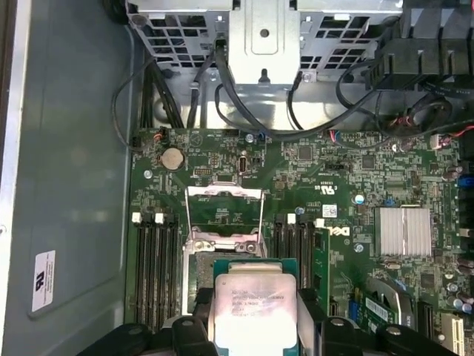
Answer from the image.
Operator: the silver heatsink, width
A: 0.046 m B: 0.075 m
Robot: A
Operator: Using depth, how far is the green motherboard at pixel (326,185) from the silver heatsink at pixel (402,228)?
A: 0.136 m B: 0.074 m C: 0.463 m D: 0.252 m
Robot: B
